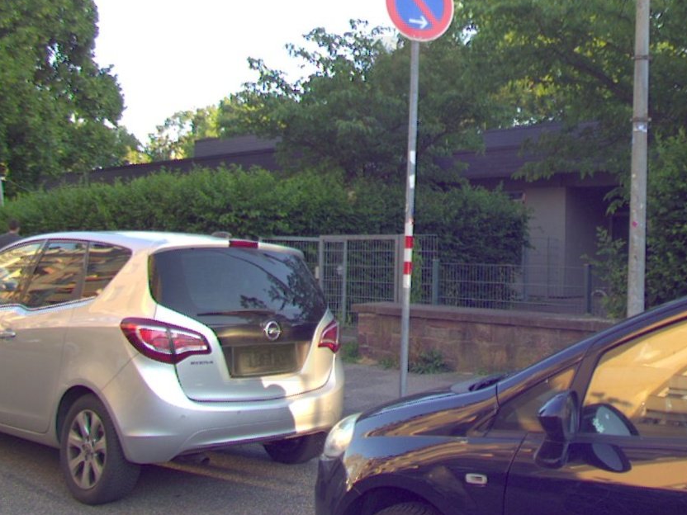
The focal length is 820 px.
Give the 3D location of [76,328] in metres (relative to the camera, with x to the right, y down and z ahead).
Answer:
(-1.56, 0.40, 5.12)

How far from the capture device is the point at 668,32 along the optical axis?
8.44 m

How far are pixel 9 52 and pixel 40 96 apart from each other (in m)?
1.42

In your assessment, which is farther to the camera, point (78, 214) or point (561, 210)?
point (561, 210)

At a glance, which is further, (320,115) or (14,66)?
(14,66)

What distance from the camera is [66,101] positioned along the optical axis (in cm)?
2692

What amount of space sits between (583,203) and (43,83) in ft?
54.2

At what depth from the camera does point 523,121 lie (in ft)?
53.1

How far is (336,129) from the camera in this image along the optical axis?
591 inches

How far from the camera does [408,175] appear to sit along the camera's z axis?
1639cm

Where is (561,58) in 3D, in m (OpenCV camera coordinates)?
(2.98, -2.64, 10.86)

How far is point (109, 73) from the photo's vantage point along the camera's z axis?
29.5 metres

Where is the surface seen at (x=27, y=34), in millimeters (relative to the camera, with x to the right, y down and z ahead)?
(-8298, -5792, 22687)

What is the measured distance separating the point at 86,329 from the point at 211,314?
77cm

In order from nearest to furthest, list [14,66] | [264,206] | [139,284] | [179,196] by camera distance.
[139,284] < [264,206] < [179,196] < [14,66]

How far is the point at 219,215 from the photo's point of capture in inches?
510

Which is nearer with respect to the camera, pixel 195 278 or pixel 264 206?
pixel 195 278

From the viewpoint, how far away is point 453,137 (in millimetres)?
16354

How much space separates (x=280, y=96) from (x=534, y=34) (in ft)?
26.0

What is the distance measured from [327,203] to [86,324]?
8.76 m

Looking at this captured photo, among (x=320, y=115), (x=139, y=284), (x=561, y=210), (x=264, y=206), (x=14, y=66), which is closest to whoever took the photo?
(x=139, y=284)

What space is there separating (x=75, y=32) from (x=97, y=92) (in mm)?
4925

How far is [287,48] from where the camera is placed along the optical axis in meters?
15.9
